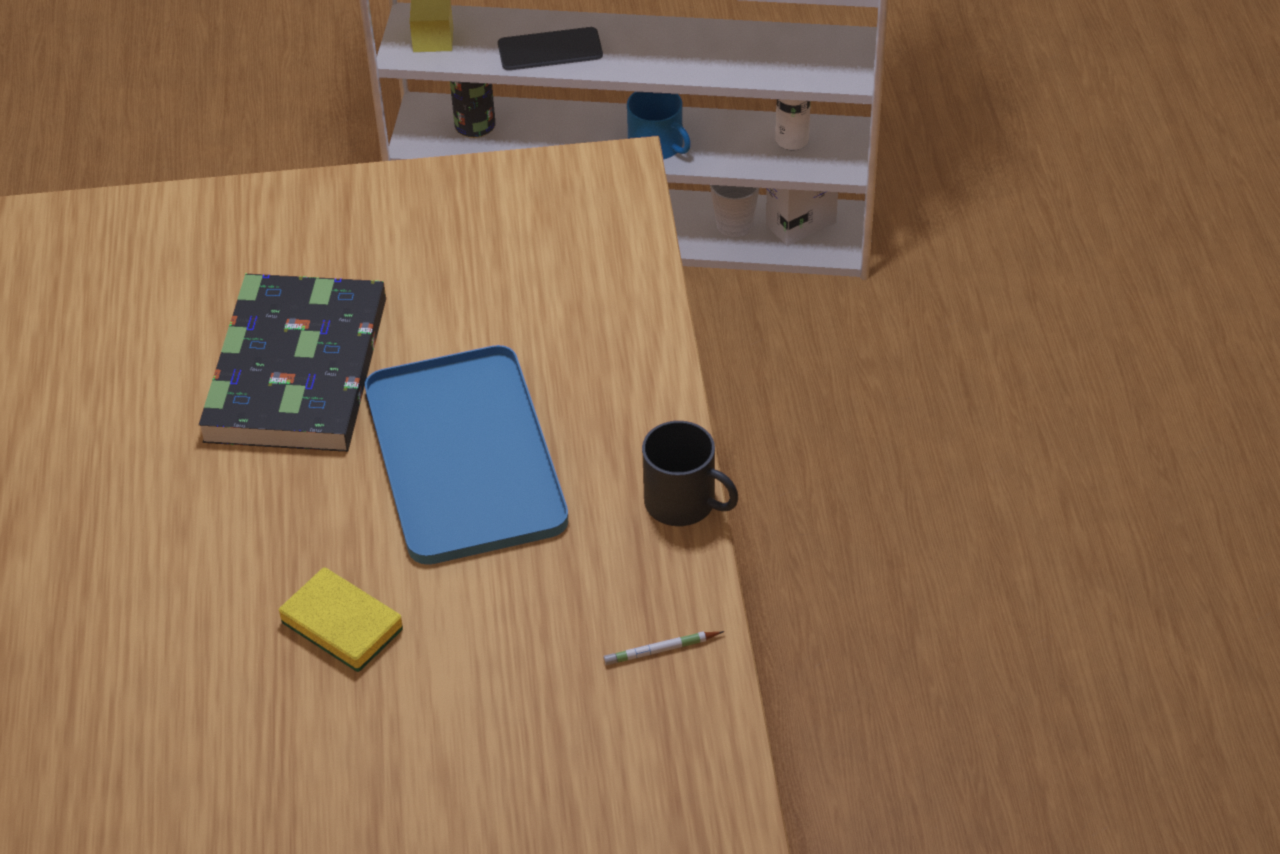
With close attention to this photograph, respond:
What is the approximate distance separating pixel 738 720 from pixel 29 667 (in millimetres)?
748

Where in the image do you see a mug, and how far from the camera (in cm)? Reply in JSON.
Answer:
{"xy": [682, 474], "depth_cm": 245.5}

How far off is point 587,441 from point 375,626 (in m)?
0.354

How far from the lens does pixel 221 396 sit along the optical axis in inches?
103.32

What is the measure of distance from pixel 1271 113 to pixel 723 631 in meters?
1.980

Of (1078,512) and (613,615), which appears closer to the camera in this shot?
(613,615)

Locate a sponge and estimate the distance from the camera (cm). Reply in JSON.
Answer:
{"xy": [341, 619], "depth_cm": 241.2}

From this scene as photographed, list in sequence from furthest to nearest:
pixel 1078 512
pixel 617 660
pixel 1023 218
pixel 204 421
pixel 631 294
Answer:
1. pixel 1023 218
2. pixel 1078 512
3. pixel 631 294
4. pixel 204 421
5. pixel 617 660

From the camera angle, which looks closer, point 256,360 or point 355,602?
point 355,602

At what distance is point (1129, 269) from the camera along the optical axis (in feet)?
12.117

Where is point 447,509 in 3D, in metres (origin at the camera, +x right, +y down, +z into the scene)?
(-0.214, 0.092, 2.538)

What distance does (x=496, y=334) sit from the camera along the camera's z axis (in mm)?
2724

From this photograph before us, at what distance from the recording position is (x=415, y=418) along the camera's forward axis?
263.2 centimetres

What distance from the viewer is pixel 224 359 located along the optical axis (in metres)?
2.664

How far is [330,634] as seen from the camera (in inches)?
94.43

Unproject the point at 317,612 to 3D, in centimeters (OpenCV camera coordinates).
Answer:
(-34.1, 19.6, 241.9)

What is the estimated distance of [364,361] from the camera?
104.79 inches

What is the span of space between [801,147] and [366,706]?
60.44 inches

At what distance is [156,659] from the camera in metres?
2.412
